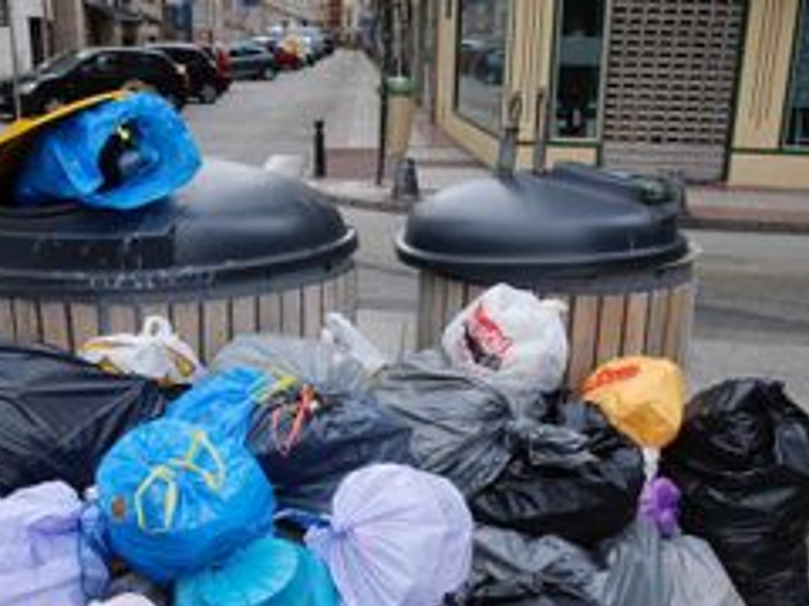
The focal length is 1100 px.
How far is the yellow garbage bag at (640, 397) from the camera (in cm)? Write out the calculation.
Opposite edges: (581, 396), (687, 396)
Real span ≈ 34.0 cm
Apparent span = 687 - 581 = 106 px
Depth = focal length × real span / apparent span = 1100 × 34.0 / 106 = 352.8 cm
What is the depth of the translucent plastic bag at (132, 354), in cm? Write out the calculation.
Opposite edges: (83, 343), (202, 370)
Real span ≈ 37.5 cm
Apparent span = √((202 - 83)² + (370 - 343)²) = 122 px
Depth = focal length × real span / apparent span = 1100 × 37.5 / 122 = 338.1 cm
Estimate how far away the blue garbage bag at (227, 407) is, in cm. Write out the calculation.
Opposite edges: (162, 417), (293, 380)
Real span ≈ 37.5 cm
Apparent span = √((293 - 162)² + (417 - 380)²) = 136 px
Depth = focal length × real span / apparent span = 1100 × 37.5 / 136 = 303.3 cm
